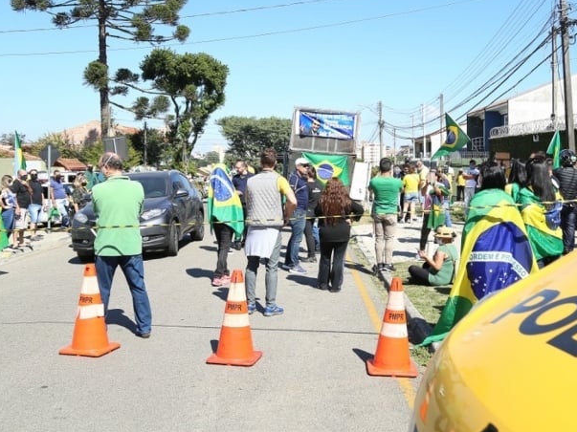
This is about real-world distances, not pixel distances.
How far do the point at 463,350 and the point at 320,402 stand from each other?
334 centimetres

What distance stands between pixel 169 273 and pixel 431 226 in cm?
483

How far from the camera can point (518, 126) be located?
43258 millimetres

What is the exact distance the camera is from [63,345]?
701 centimetres

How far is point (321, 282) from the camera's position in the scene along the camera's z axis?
9910mm

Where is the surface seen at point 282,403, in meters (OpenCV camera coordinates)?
(-0.03, 1.42, 5.10)

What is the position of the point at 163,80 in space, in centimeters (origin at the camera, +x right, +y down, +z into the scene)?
(-768, -840, 4134)

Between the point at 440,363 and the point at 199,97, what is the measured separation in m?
41.9

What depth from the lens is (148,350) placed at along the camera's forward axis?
6737 millimetres

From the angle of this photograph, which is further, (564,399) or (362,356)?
(362,356)

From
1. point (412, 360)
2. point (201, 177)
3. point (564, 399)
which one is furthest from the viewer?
point (201, 177)

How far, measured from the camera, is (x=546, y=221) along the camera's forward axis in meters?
7.05

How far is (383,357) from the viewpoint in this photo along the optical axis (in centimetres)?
570

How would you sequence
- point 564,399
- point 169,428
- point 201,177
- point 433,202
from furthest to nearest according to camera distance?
point 201,177, point 433,202, point 169,428, point 564,399

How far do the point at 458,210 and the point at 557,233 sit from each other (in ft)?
53.4

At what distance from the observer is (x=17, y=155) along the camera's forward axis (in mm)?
18639

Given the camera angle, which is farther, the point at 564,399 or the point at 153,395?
the point at 153,395

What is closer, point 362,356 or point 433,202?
point 362,356

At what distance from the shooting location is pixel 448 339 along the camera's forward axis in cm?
213

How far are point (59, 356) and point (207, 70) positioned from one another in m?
36.5

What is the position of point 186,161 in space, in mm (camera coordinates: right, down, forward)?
(-6807, -3741, 45168)

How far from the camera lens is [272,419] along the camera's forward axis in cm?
481

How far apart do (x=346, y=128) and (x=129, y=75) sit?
1553cm
